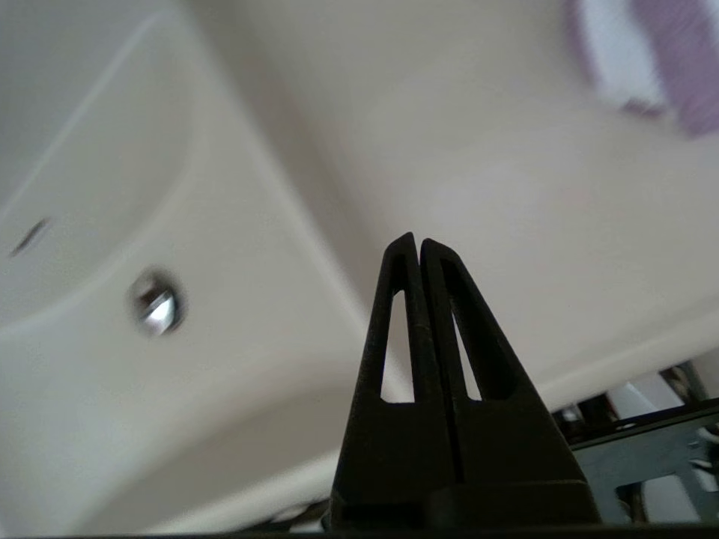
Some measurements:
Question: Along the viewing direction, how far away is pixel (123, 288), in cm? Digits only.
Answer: 58.4

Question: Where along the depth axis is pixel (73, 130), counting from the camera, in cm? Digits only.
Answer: 39.2

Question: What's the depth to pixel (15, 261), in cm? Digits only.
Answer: 52.6

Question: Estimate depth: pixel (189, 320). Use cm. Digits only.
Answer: 53.9

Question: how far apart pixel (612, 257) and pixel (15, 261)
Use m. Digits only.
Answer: 0.572

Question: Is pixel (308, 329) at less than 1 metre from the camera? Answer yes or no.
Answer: yes

